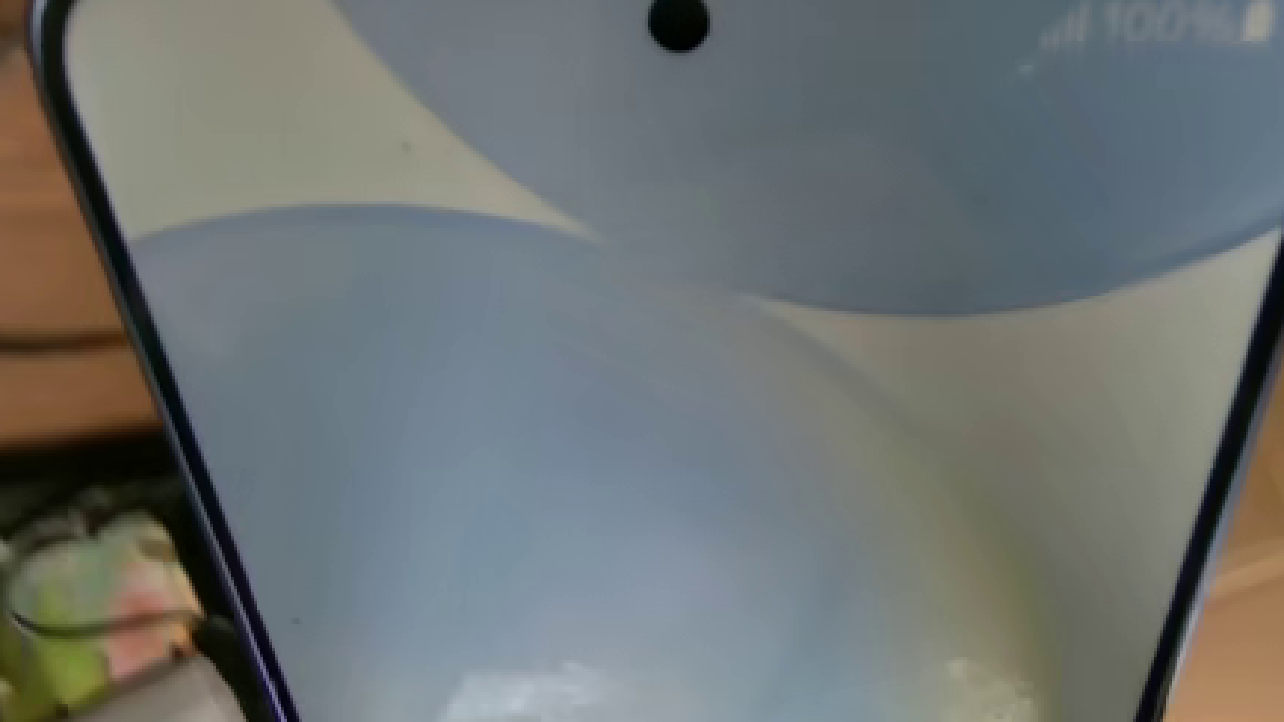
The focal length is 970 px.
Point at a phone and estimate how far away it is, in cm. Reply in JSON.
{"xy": [708, 252], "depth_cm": 6.0}
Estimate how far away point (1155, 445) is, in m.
0.067
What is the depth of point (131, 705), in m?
0.504
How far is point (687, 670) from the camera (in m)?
0.077
